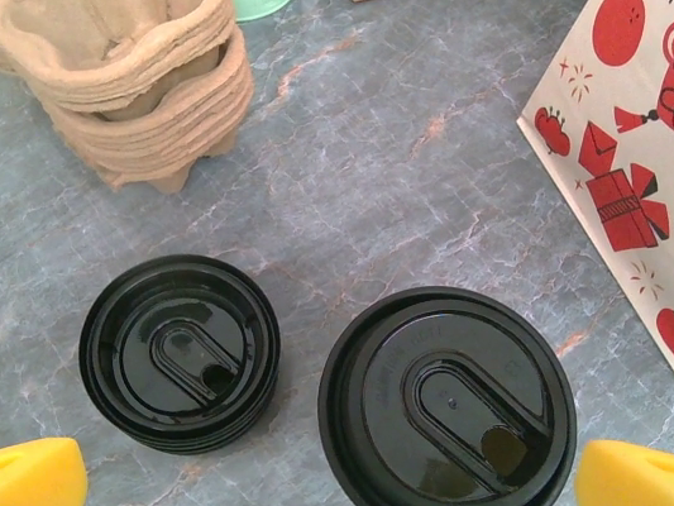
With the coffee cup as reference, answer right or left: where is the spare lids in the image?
Left
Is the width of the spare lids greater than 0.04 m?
Yep
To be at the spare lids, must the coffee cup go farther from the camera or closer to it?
Farther
